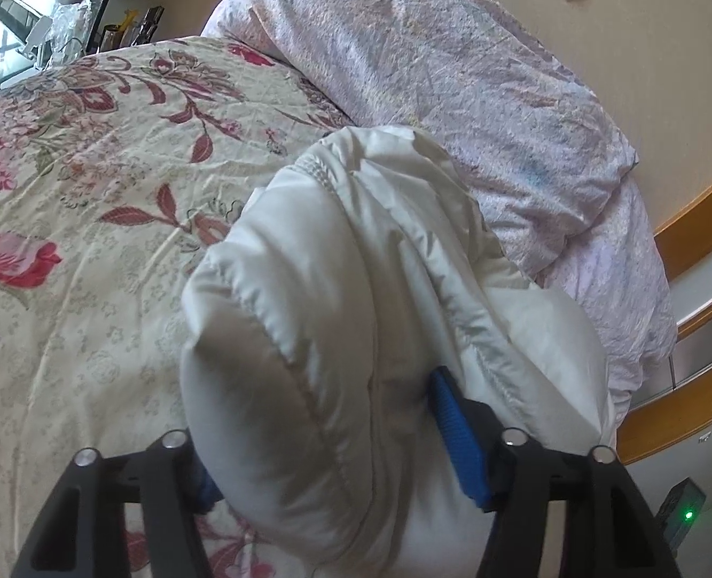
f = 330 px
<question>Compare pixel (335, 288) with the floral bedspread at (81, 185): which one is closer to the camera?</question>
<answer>pixel (335, 288)</answer>
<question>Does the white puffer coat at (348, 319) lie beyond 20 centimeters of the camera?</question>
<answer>no</answer>
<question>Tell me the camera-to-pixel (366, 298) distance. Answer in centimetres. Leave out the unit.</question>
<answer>10.4</answer>
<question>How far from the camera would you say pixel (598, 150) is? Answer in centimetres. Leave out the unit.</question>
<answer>38.7</answer>
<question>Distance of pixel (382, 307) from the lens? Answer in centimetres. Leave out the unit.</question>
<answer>11.5</answer>
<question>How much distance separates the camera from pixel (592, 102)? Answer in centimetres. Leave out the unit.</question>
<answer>36.8</answer>
